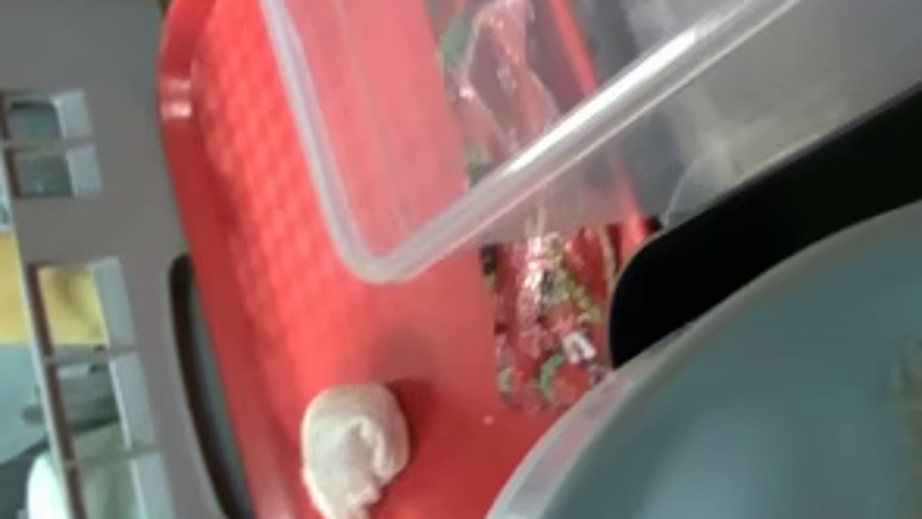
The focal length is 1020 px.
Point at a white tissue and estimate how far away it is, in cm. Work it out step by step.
Pixel: (357, 433)
Endpoints: (304, 464), (404, 464)
Span in the image = 404 - 304 = 100 px
Real span ≈ 4.0 cm
Depth = focal length · real span / span in the image = 1020 · 4.0 / 100 = 40.8 cm
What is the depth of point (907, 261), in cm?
10.4
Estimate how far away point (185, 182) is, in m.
0.534
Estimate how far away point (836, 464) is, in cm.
12.7
